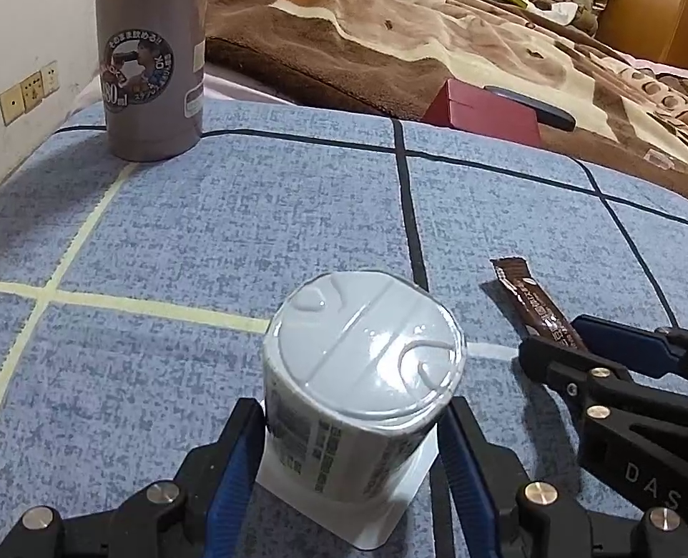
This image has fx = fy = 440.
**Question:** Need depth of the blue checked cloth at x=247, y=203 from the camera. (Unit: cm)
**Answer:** ~22 centimeters

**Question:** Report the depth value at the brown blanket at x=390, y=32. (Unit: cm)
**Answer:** ~67 centimeters

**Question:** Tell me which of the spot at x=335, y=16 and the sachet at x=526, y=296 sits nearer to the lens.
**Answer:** the sachet at x=526, y=296

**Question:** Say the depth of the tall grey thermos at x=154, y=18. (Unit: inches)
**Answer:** ~7 inches

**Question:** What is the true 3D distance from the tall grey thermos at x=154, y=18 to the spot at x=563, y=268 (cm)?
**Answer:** ~26 centimeters

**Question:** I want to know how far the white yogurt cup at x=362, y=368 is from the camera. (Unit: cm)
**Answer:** ~9 centimeters

